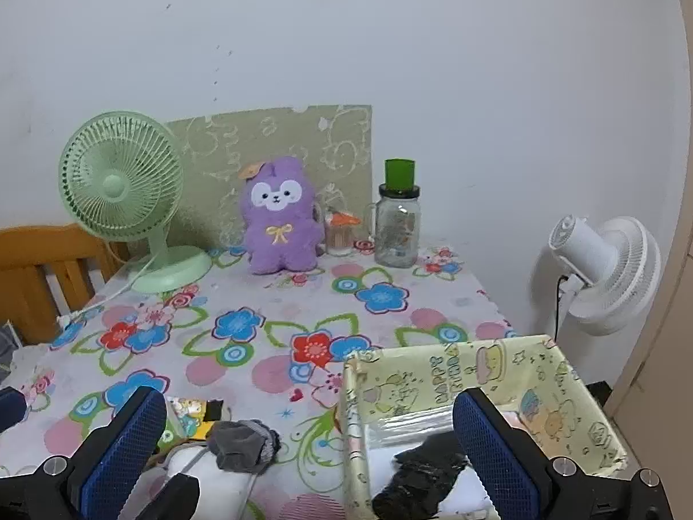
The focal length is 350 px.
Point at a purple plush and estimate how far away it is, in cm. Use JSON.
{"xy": [284, 232], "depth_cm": 60.0}
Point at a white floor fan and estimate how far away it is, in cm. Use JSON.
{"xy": [608, 302], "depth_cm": 53.1}
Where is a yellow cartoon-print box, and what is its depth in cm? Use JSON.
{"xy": [526, 374], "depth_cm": 28.5}
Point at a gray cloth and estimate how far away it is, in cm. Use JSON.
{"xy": [242, 444], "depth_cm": 26.5}
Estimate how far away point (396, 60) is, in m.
0.562
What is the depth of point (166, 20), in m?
0.507
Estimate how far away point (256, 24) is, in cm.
52.6
